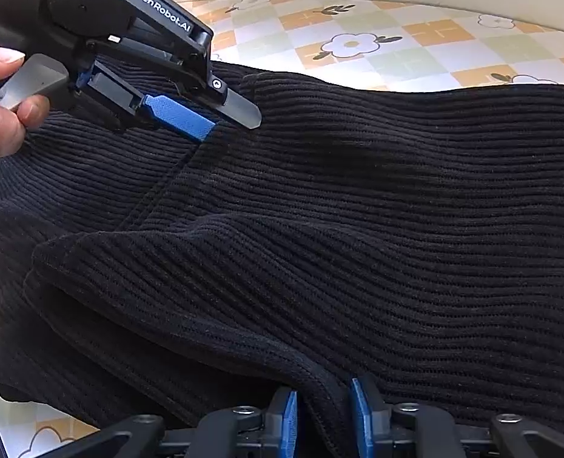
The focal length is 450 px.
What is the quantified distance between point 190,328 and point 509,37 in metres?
0.388

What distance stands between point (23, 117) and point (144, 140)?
0.121 m

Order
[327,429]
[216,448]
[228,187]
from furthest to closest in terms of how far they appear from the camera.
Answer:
[228,187] > [327,429] > [216,448]

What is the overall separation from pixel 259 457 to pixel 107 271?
95 millimetres

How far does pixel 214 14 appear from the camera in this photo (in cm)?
55.1

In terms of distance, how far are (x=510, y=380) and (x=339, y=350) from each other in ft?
0.191

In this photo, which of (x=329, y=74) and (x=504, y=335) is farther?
(x=329, y=74)

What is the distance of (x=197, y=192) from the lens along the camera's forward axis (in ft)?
0.788

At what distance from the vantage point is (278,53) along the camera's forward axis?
41.4 cm

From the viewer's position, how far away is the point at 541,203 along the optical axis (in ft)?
0.522

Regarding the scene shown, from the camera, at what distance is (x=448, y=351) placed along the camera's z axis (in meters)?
0.139

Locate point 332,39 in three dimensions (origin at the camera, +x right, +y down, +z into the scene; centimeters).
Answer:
(4.6, -18.7, 41.3)

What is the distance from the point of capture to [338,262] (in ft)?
0.533

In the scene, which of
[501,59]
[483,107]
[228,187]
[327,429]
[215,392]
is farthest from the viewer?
[501,59]

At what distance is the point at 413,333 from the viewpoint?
14.7cm

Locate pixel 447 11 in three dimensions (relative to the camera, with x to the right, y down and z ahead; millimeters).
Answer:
(167, -235, 414)

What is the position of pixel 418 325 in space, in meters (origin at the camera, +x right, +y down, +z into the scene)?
(0.047, 0.033, 0.149)

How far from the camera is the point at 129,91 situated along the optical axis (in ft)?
0.854

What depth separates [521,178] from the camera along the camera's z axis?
16.9 centimetres

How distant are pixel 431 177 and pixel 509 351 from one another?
83mm

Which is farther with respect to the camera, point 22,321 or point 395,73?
point 395,73

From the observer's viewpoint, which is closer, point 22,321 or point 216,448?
point 216,448

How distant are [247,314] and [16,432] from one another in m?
0.178
